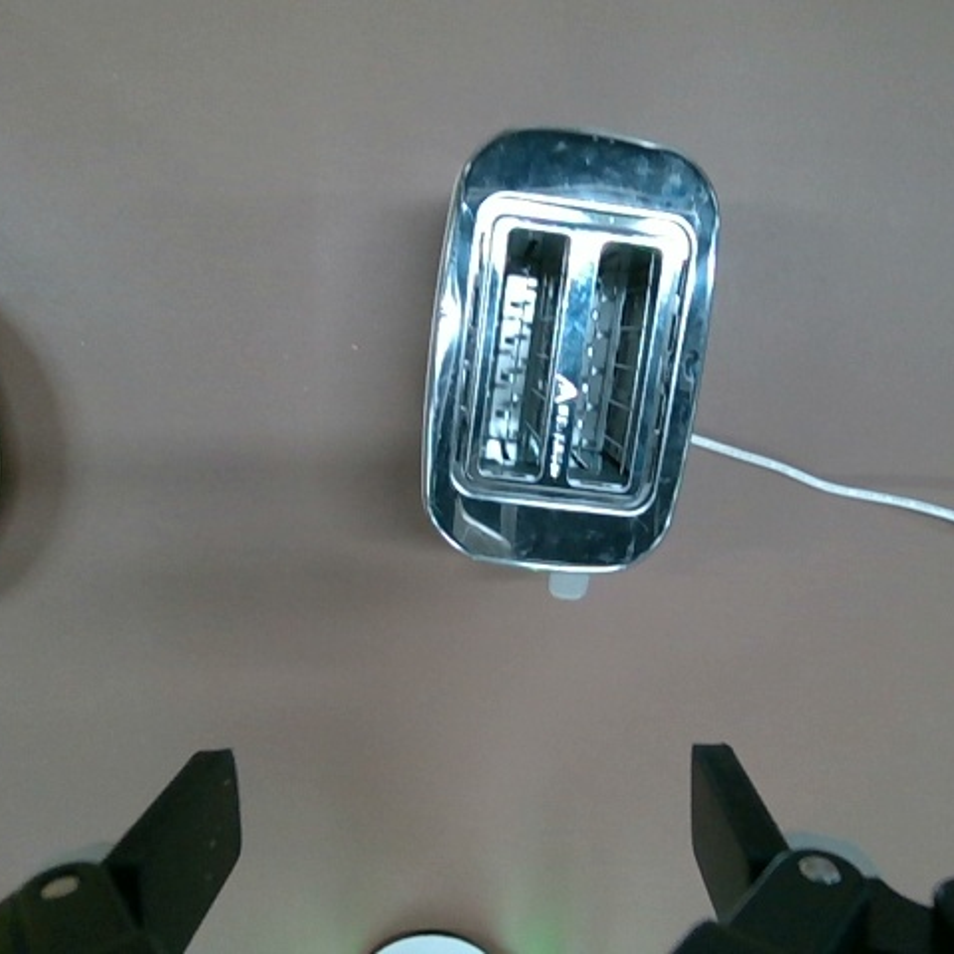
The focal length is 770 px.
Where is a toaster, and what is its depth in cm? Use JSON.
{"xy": [569, 368], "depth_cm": 43.6}
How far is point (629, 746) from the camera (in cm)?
67.3
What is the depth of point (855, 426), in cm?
63.1
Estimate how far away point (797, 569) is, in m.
0.651
